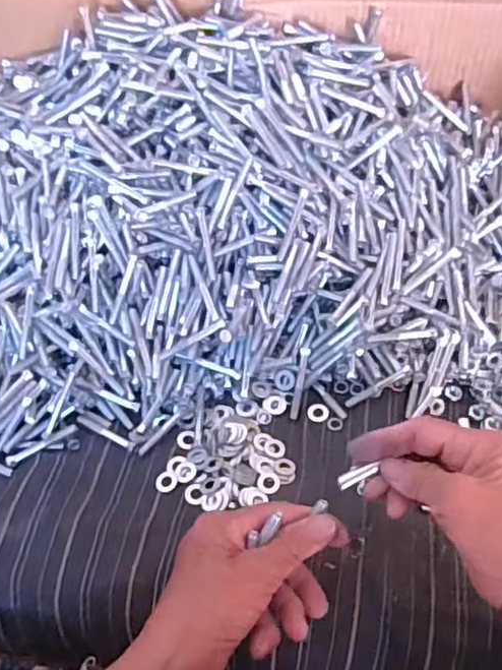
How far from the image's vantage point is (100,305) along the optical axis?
0.494m

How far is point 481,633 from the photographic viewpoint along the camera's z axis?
358 millimetres

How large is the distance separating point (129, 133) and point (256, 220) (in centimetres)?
12.4

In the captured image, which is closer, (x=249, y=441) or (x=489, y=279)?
(x=249, y=441)

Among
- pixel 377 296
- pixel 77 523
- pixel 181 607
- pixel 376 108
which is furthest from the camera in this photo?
pixel 376 108

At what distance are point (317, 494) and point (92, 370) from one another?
20.5 cm

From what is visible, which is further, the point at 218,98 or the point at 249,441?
the point at 218,98

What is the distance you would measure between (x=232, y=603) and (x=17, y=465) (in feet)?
0.751

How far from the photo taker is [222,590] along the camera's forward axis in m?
0.300

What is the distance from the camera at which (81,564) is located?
39.7 centimetres

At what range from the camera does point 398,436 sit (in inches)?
13.74

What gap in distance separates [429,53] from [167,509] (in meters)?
0.448

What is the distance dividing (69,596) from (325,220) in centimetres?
34.3

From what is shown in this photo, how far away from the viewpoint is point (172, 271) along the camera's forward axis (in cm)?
49.2

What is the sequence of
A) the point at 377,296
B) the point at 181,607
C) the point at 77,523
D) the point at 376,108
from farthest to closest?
the point at 376,108, the point at 377,296, the point at 77,523, the point at 181,607

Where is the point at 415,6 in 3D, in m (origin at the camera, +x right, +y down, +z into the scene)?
(0.135, -0.262, 0.535)

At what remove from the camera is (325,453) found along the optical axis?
0.444 m

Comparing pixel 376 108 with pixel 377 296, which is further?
pixel 376 108

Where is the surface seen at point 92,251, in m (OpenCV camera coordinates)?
(-0.125, -0.062, 0.497)

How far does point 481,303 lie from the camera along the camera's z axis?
19.19 inches

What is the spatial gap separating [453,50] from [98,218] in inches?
13.27

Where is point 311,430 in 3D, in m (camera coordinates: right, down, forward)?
(0.047, 0.076, 0.460)

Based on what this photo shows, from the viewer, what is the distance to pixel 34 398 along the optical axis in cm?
47.1
